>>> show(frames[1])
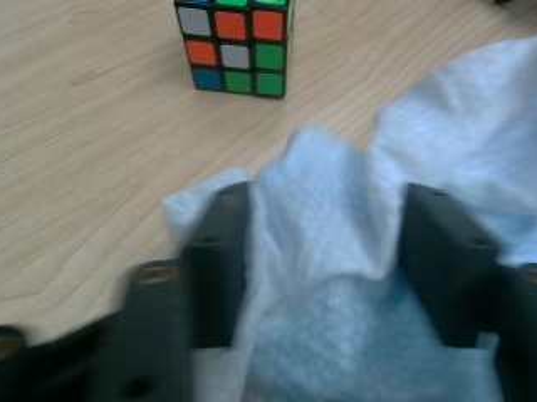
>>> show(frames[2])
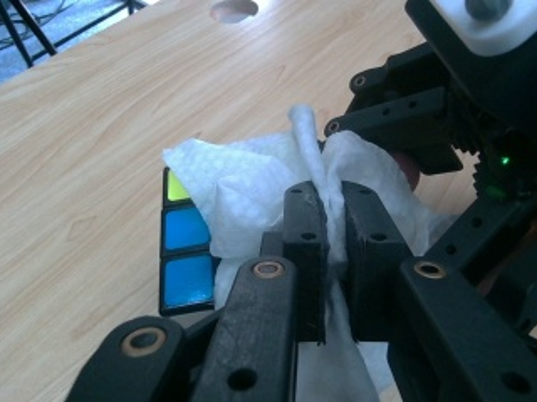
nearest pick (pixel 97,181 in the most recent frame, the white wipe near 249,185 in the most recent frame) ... white wipe near 249,185 in the most recent frame
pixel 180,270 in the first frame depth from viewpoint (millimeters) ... 72
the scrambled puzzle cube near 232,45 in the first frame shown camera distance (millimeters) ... 194
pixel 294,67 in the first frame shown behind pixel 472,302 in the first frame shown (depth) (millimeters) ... 164
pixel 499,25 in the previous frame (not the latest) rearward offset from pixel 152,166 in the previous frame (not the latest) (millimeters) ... 68
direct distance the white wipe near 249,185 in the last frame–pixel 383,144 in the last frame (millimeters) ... 58
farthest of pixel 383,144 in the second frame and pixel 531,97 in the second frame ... pixel 383,144 in the second frame
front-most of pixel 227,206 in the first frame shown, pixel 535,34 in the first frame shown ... pixel 227,206 in the first frame shown
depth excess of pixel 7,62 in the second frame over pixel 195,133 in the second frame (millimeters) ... 1190
